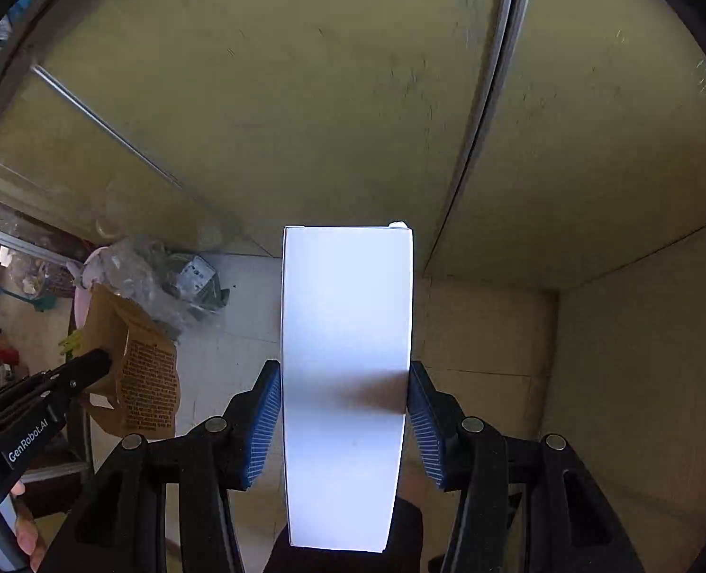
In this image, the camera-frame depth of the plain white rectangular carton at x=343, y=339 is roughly 4.2 inches.
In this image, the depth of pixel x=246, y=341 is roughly 27.5 inches.
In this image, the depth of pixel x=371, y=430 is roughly 4.1 inches.
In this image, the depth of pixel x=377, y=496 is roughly 4.0 inches.
